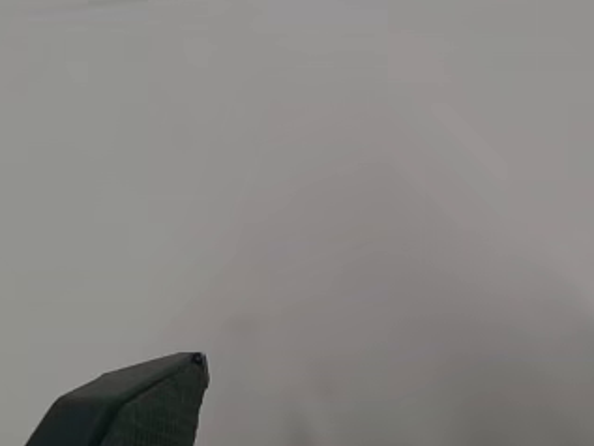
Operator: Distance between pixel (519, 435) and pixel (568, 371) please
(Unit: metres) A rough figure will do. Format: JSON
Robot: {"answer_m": 0.02}
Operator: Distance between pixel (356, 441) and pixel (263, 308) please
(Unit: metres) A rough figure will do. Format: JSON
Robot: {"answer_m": 0.04}
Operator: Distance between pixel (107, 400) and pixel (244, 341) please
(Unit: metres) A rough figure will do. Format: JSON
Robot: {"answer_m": 0.08}
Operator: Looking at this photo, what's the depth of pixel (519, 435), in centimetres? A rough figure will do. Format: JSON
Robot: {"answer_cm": 13}
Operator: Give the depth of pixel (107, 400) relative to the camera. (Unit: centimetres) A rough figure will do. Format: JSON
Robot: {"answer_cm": 8}
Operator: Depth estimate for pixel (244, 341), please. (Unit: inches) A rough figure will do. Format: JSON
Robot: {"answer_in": 6}
